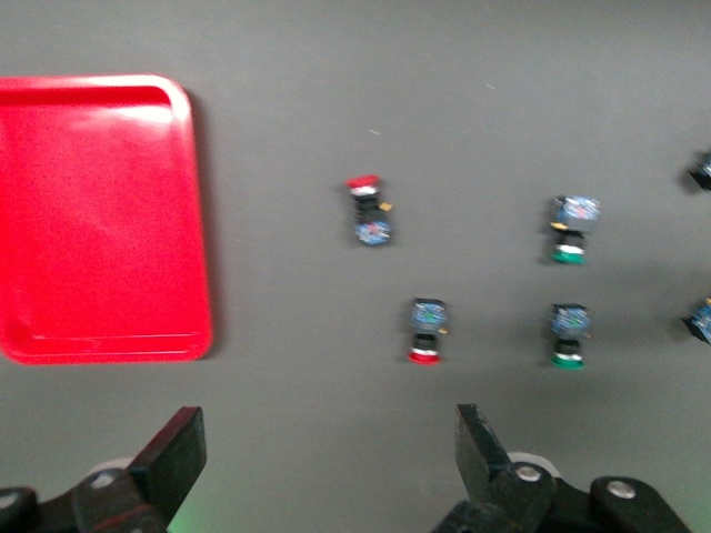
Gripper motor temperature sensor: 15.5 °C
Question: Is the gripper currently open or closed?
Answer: It is open.

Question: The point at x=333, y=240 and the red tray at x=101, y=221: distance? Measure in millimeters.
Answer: 287 mm

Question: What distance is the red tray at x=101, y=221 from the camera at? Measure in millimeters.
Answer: 526 mm

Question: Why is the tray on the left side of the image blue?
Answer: The tray is red, not blue.

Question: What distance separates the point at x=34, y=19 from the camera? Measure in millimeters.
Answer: 483 mm

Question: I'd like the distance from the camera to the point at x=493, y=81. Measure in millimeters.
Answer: 494 mm

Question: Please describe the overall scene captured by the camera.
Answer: A plain grey surface holds a shiny tray on the left and several small objects with colourful, patterned parts scattered across the middle and right. Some of the small objects have red ends and others have green ends. Dark mechanical fingers extend into view along the bottom edge.

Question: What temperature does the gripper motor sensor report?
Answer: 15.5 °C

